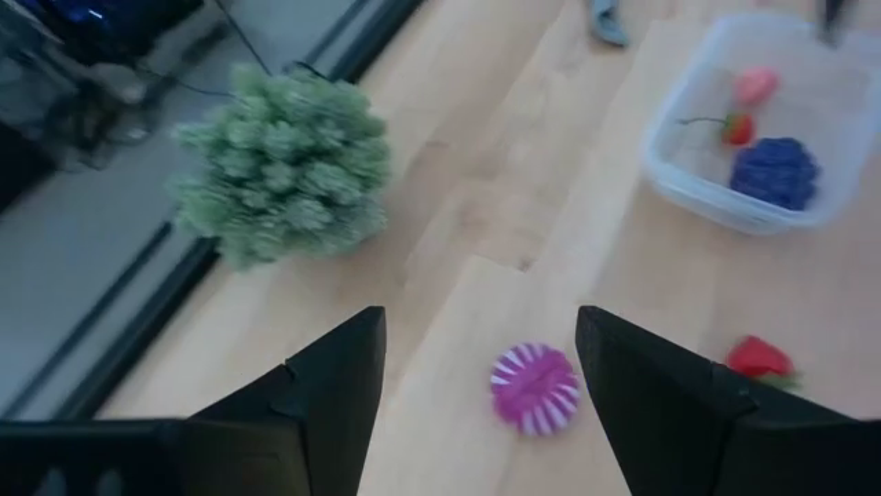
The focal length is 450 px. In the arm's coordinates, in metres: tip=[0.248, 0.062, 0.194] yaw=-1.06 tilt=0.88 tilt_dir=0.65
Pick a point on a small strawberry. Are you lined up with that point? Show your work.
Small strawberry: pixel (738, 130)
Spot straight below the gripper: (513, 438)
Error right in the image ≈ 0.189 m
Error up in the image ≈ 0.210 m
Image right, in the arm's axes = (cos(yaw), sin(yaw)) = (cos(-1.06), sin(-1.06)) = (0.489, -0.872)
Image up, in the arm's axes = (-sin(yaw), cos(yaw)) = (0.872, 0.489)
Move = error right · image right + error up · image up = 0.189 · (0.489, -0.872) + 0.210 · (0.872, 0.489) = (0.276, -0.062) m
Goal = tip + move = (0.248, 0.062) + (0.276, -0.062) = (0.524, 0.000) m
Distance to move = √(0.276² + (-0.062)²) = 0.283 m
Lined up (within 0.02 m)? 0.283 ≥ 0.02, so no
